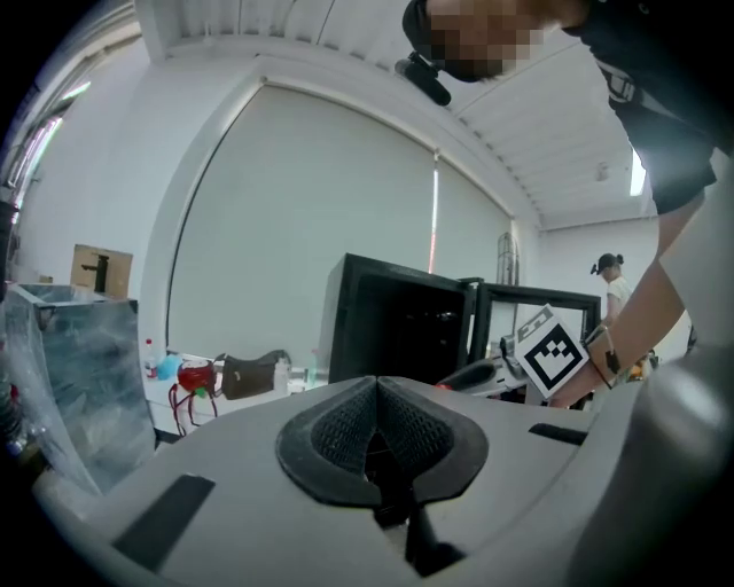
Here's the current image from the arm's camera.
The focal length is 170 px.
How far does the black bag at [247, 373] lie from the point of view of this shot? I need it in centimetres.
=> That's 71.3 centimetres.
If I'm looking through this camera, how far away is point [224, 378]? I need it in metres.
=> It's about 0.629 metres away.
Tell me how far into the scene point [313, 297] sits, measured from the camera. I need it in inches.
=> Approximately 39.4 inches.
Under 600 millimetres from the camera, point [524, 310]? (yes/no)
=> yes
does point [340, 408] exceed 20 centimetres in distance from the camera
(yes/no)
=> no
